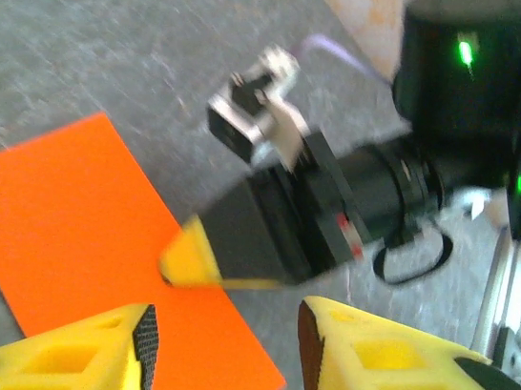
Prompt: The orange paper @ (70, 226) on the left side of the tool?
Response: yes

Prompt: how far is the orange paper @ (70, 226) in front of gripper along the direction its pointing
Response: 0.111 m

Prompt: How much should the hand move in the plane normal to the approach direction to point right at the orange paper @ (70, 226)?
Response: left: 0.091 m; down: 0.046 m

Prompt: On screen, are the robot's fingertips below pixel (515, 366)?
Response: no

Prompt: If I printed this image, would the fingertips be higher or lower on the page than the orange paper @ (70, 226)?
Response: lower

